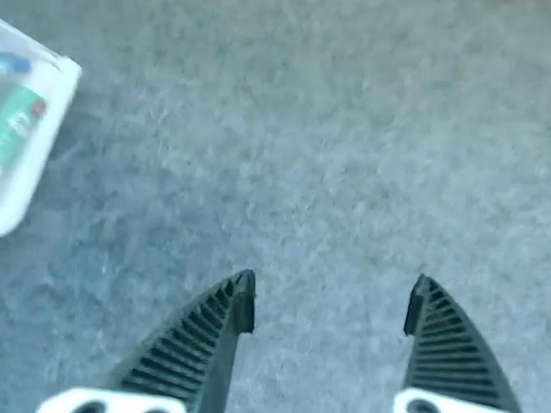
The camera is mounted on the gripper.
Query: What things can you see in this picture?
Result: A mottled grey surface, two black ridged gripper fingers, and part of a white container with green and blue items in it.
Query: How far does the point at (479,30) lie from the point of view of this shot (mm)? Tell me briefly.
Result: About 303 mm from the camera.
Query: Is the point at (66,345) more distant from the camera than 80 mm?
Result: yes
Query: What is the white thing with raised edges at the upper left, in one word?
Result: Container
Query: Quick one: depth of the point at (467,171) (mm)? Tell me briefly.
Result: Close to 256 mm.
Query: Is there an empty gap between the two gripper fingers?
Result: Yes, there is nothing held between them.
